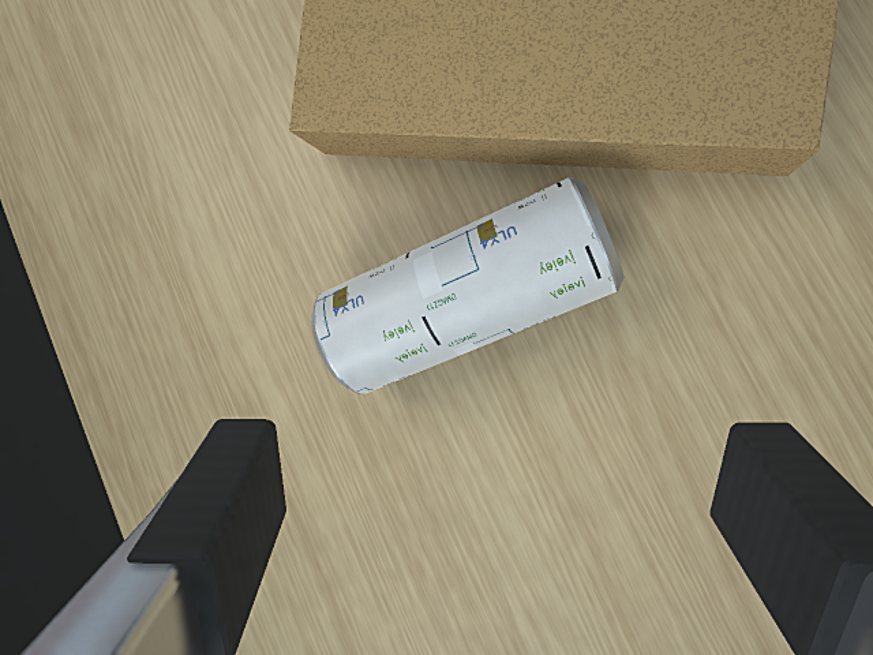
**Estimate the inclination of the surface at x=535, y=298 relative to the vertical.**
48 degrees

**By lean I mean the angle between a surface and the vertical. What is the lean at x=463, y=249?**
60 degrees

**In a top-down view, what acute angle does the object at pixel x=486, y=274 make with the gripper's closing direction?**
22 degrees

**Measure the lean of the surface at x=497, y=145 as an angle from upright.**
0 degrees

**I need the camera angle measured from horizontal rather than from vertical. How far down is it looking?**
74 degrees

